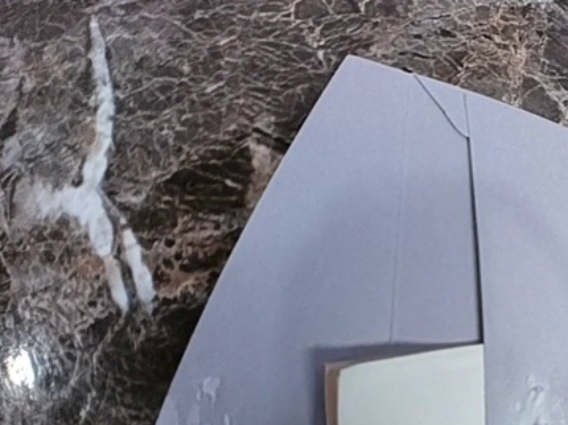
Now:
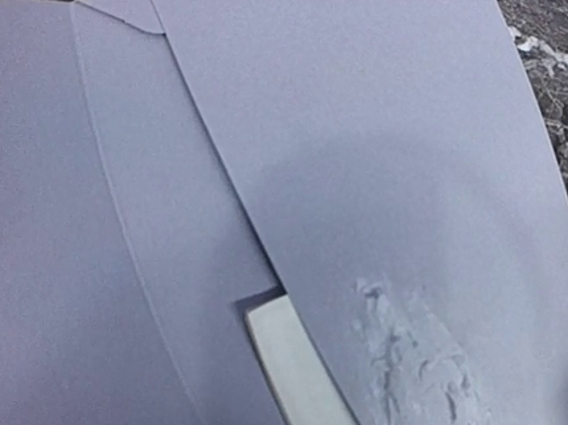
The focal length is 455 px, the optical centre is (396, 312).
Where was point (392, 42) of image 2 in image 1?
[494, 223]
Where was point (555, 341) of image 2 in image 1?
out of view
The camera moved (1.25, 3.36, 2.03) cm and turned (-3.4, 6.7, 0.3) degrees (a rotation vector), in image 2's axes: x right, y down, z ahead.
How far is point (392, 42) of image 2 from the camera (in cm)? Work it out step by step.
Match in image 1: (494, 223)
Lens distortion: too large to triangulate
Estimated depth: about 9.4 cm
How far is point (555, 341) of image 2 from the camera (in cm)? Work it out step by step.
Match in image 1: out of view, so can't triangulate
Estimated depth: about 12.1 cm
